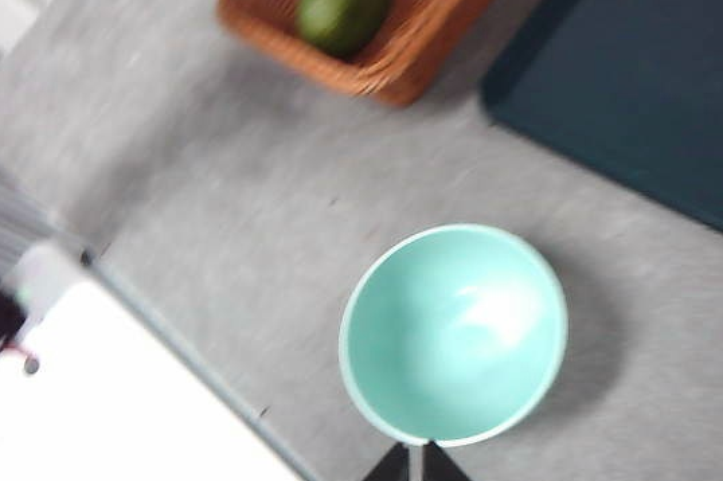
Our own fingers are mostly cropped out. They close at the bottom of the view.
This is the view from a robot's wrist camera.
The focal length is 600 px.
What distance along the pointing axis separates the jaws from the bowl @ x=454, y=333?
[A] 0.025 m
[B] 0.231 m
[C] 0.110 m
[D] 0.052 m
[B] 0.231 m
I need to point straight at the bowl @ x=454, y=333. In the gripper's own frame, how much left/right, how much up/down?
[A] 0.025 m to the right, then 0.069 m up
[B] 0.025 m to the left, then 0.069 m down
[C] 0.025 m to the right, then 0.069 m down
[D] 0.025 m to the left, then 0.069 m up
[C] 0.025 m to the right, then 0.069 m down
